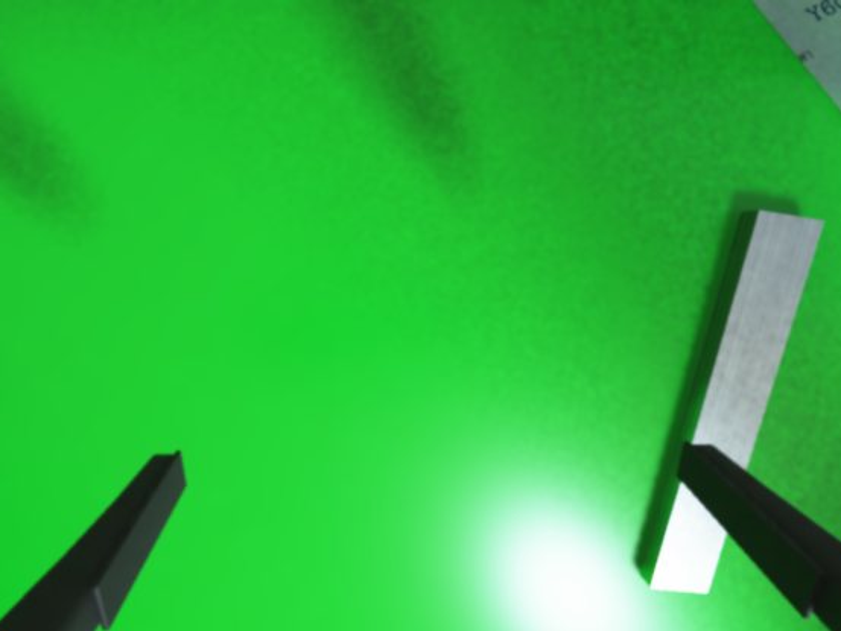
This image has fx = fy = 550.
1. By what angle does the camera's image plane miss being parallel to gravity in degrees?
78 deg
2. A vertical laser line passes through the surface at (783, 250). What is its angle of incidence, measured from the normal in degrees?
0 deg
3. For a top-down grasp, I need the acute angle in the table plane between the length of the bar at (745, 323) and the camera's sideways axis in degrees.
81 deg
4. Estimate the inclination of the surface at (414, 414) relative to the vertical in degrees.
90 deg
